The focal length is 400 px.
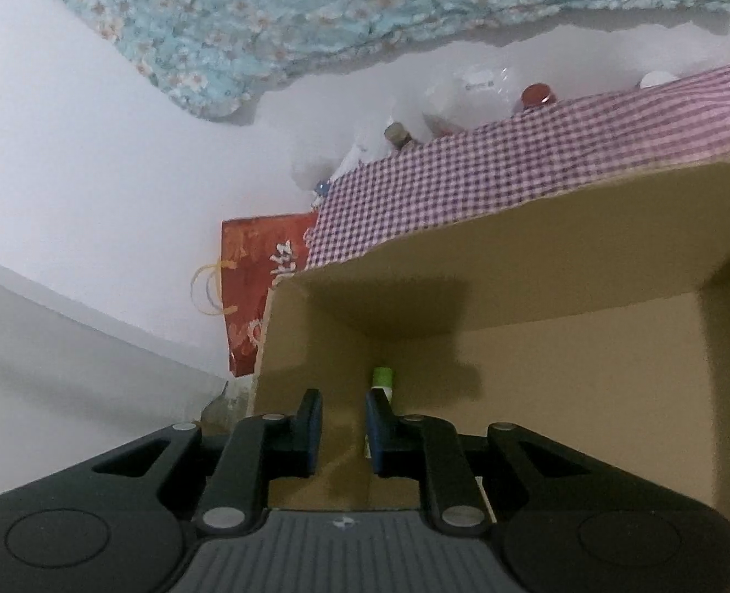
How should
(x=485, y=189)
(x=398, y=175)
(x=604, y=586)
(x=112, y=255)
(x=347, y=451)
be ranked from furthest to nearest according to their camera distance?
(x=112, y=255) > (x=398, y=175) > (x=485, y=189) > (x=347, y=451) > (x=604, y=586)

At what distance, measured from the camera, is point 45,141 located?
0.543 metres

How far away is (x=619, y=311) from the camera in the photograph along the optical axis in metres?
0.208

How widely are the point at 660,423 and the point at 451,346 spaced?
0.479ft

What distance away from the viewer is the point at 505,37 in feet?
2.030

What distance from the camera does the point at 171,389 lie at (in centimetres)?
102.8

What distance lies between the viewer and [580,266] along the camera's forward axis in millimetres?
183

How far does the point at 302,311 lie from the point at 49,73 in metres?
0.798

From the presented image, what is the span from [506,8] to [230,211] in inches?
28.18

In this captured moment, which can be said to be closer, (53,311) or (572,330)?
(572,330)

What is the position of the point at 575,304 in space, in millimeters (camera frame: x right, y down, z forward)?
(122, 5, 216)

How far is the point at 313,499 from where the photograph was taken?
217 millimetres

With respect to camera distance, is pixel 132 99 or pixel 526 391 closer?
pixel 526 391

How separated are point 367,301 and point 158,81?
0.835m

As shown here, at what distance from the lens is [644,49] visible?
1.732 ft

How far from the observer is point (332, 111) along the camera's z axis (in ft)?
2.877

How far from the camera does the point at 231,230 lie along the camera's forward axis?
806 mm

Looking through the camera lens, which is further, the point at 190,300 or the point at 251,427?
the point at 190,300

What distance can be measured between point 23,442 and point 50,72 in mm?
857

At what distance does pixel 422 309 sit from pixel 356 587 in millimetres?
209

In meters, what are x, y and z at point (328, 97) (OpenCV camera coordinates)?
(-0.078, -0.448, 0.843)

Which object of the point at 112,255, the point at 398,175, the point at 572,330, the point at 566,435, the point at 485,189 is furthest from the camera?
the point at 112,255

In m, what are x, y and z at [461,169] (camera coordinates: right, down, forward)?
(0.081, -0.106, 0.325)
